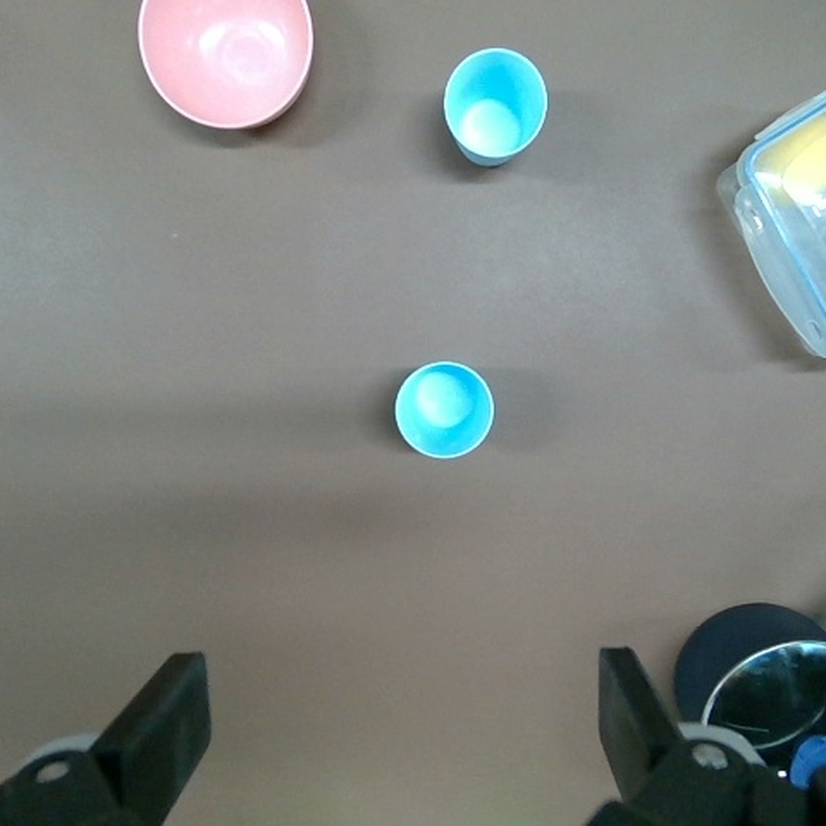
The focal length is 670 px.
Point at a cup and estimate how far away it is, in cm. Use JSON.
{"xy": [498, 102], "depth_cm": 56.4}
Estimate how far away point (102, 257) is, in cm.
59.2
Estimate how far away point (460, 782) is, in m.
0.661
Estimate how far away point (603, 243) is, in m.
0.587
